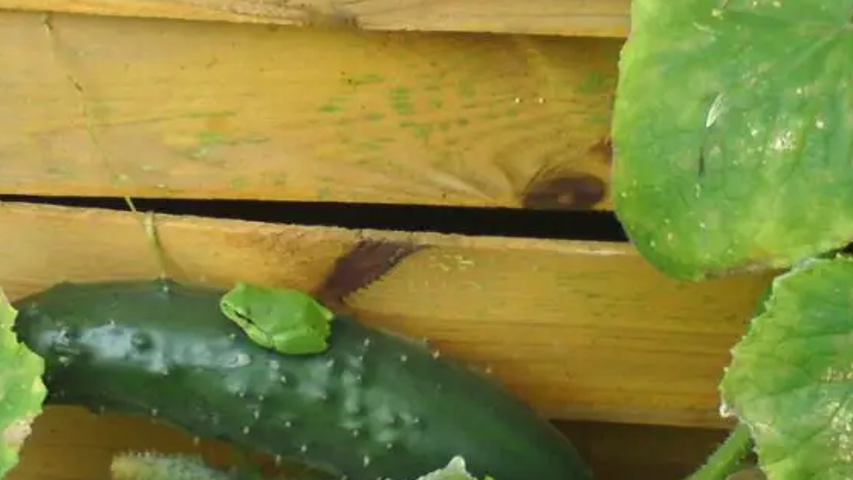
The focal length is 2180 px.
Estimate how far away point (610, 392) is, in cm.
74.7
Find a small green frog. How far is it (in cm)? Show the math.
Pixel: (278, 318)
Edge pixels: (223, 298), (330, 334)
Span in the image = √((330 - 223)² + (334 - 298)²) = 113 px
Actual span ≈ 3.7 cm
Distance = focal length · actual span / span in the image = 2180 · 3.7 / 113 = 71.4 cm
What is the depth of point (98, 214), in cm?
73.6
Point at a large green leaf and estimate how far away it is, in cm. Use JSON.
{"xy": [792, 106], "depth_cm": 60.9}
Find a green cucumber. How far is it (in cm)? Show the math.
Pixel: (304, 395)
Edge pixels: (20, 314), (590, 479)
Span in the image = √((590 - 20)² + (479 - 314)²) = 593 px
Actual span ≈ 19.3 cm
Distance = focal length · actual span / span in the image = 2180 · 19.3 / 593 = 71.0 cm
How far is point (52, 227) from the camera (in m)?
0.740
